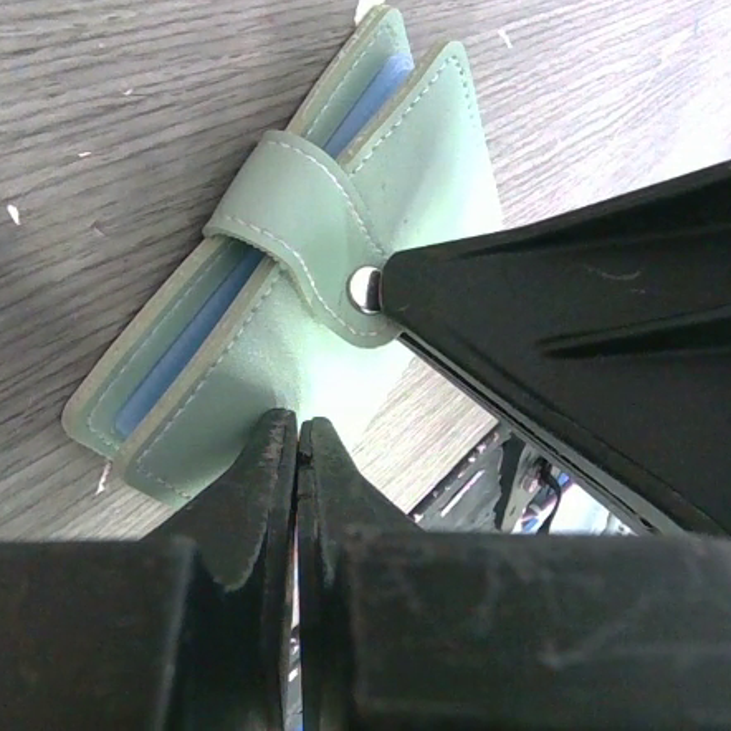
axial distance tip to the sage-green folding wallet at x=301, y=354: 0.5 cm.
the sage-green folding wallet offset left or right of the fingertips: Right by 0.2 cm.
